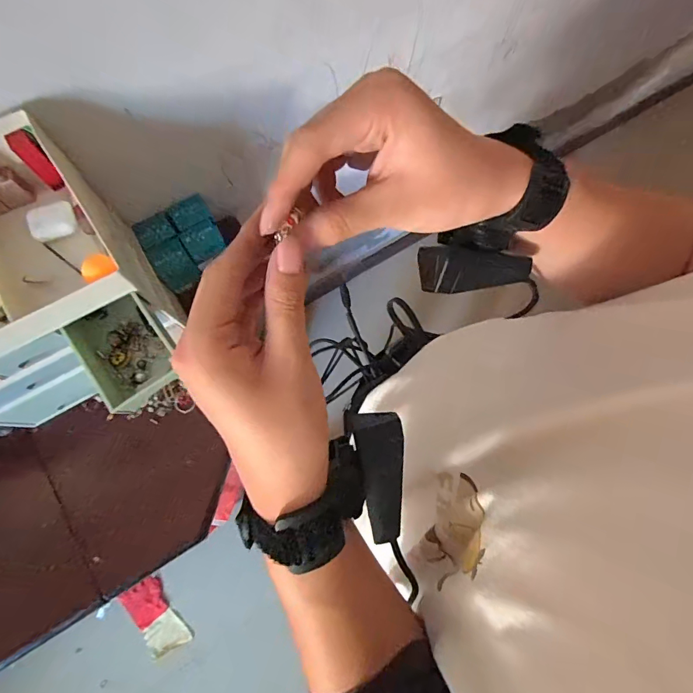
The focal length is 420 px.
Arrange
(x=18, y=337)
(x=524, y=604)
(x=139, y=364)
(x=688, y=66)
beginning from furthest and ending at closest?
(x=688, y=66) > (x=139, y=364) > (x=18, y=337) > (x=524, y=604)

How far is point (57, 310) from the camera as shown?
1.538 feet

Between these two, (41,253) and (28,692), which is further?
(28,692)

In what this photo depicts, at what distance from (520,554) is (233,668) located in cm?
146.0

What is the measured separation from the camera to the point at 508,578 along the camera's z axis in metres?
0.18

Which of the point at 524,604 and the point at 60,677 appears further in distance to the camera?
the point at 60,677

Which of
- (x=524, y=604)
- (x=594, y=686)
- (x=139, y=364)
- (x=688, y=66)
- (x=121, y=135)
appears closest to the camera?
(x=594, y=686)

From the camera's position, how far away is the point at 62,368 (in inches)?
22.71

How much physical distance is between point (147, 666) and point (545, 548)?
58.01 inches

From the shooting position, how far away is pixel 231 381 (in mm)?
187

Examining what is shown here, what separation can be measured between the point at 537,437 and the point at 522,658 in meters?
0.10

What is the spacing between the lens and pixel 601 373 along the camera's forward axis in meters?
0.21

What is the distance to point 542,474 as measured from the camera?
20.0cm

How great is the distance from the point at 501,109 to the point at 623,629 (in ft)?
3.62

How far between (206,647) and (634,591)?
59.64 inches

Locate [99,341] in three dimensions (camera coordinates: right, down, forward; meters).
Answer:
(-0.314, -0.006, 0.528)

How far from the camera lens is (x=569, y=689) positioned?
0.449 ft

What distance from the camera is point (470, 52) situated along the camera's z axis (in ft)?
2.55

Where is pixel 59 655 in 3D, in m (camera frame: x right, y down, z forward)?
(-0.791, 0.852, 1.144)

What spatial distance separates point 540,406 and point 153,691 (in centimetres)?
146.5

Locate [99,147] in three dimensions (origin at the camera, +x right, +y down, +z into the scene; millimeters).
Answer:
(-383, -308, 644)

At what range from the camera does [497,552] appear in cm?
19.8

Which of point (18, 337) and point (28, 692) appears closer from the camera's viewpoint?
point (18, 337)
